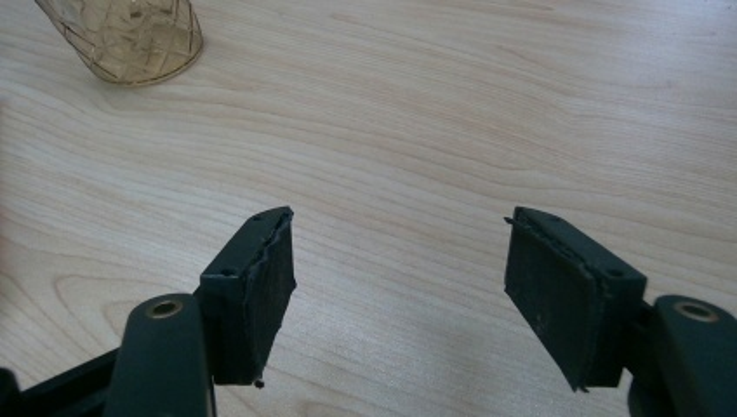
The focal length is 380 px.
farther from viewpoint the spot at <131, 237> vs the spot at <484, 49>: the spot at <484, 49>
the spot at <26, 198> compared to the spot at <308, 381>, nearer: the spot at <308, 381>
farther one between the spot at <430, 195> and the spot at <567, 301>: the spot at <430, 195>
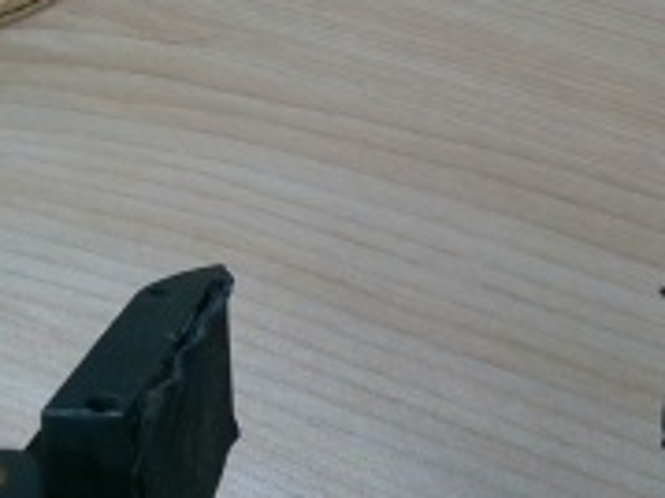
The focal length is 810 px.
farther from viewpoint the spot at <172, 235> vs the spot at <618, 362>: the spot at <172, 235>
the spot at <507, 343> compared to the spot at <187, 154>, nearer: the spot at <507, 343>
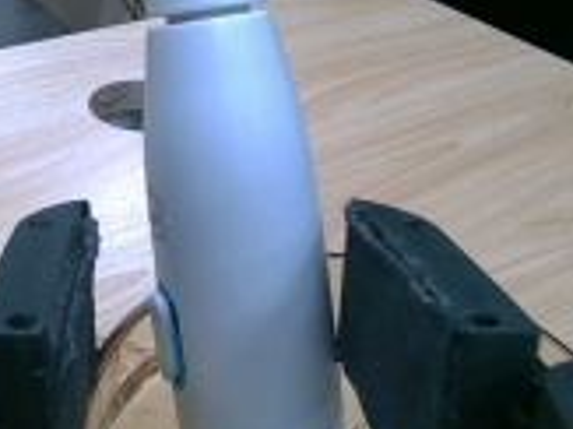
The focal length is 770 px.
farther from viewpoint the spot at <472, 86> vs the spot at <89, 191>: the spot at <472, 86>
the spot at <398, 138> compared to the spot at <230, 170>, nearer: the spot at <230, 170>
